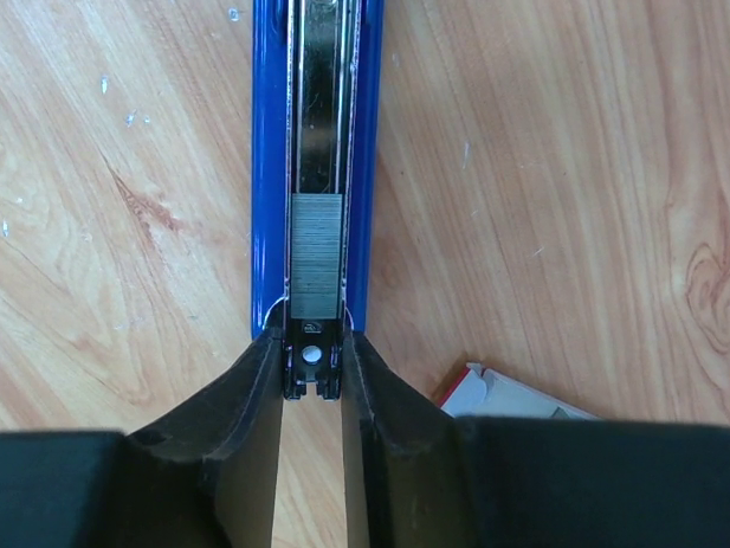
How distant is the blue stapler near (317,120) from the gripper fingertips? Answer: ~6.5 cm
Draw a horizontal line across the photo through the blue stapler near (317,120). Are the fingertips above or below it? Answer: below
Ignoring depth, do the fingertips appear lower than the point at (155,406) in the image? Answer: no
